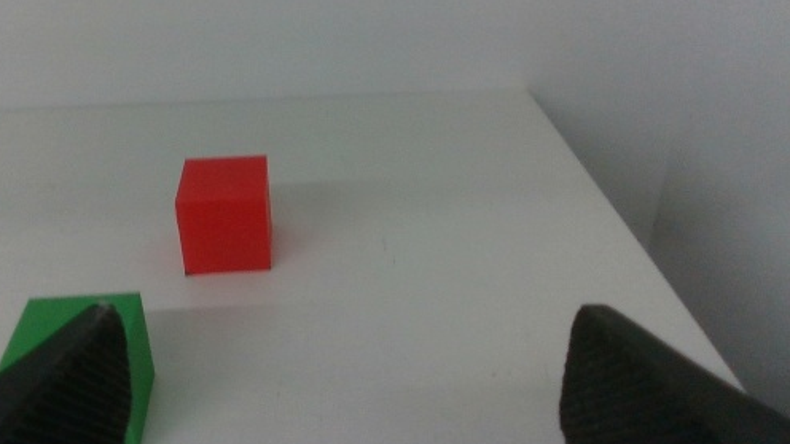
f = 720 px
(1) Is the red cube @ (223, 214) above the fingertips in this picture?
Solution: yes
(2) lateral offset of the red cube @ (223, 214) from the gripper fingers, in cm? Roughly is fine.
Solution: 5 cm to the left
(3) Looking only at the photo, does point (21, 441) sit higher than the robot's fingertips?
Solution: no
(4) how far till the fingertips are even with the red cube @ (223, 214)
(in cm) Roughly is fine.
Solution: 26 cm
